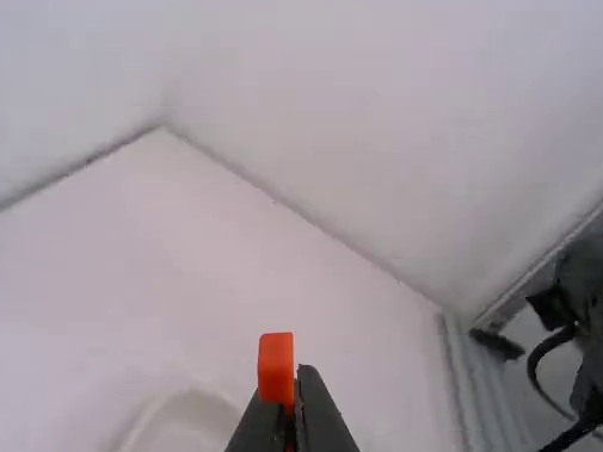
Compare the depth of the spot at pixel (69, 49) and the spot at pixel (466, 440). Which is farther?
the spot at pixel (466, 440)
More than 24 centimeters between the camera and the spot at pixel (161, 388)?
yes
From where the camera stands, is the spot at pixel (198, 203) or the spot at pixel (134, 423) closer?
the spot at pixel (134, 423)
